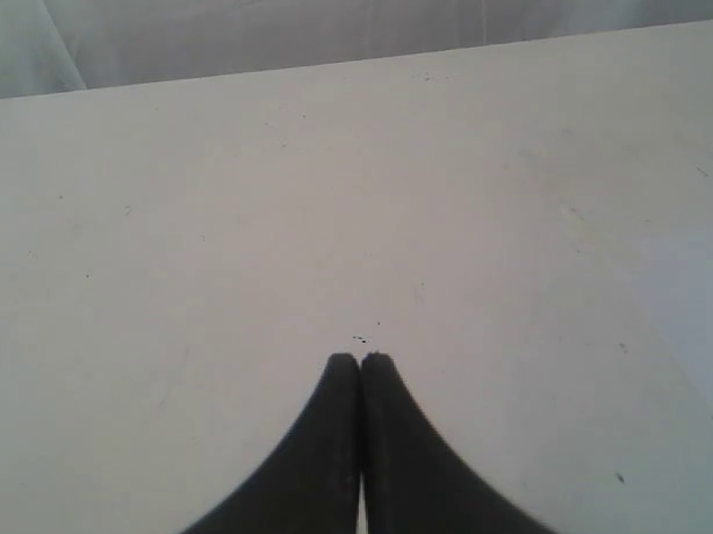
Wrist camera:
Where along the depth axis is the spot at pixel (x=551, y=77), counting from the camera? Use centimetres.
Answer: 57.0 cm
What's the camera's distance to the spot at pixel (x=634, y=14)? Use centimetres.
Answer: 68.7 cm
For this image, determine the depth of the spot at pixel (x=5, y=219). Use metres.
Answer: 0.480 m
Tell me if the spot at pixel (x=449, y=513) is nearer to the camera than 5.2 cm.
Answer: no
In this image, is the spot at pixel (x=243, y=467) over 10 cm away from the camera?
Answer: yes
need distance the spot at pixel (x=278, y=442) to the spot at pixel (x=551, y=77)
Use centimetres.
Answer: 46.3 cm
